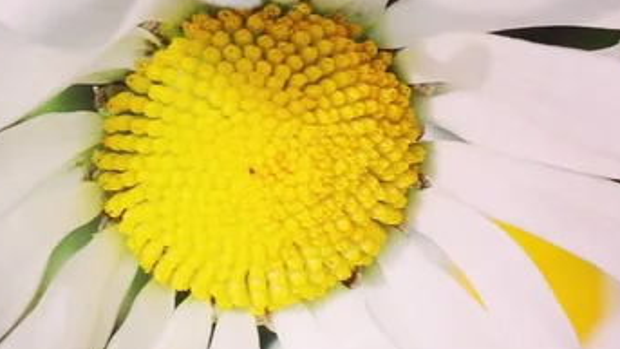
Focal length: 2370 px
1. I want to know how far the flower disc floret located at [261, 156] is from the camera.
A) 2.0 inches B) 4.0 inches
B)
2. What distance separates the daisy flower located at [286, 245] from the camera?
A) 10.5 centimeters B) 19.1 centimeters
A)
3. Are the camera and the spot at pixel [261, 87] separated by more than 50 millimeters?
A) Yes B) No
A)
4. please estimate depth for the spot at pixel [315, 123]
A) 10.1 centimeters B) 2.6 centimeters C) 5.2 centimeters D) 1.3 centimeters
A)
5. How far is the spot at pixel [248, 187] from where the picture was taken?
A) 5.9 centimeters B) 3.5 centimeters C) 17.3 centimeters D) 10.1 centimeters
D)
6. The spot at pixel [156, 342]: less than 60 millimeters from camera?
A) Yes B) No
B)
